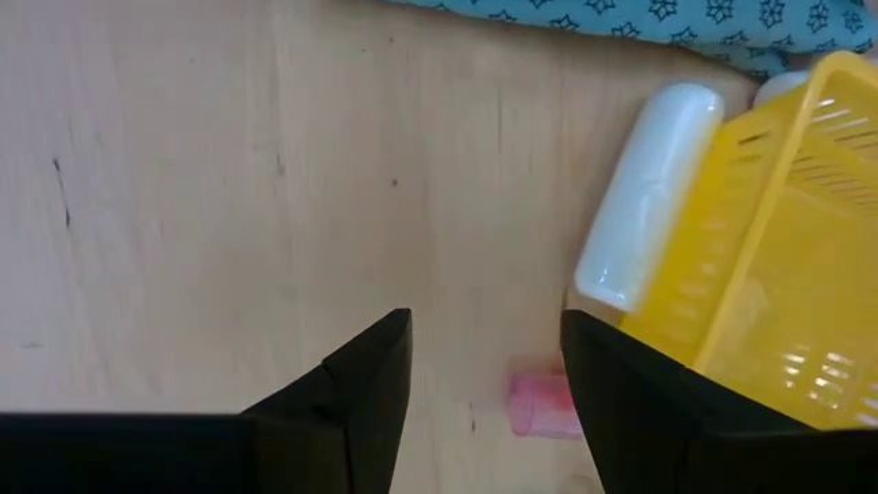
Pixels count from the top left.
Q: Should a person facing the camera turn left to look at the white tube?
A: yes
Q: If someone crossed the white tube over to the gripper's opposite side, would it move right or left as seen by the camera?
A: left
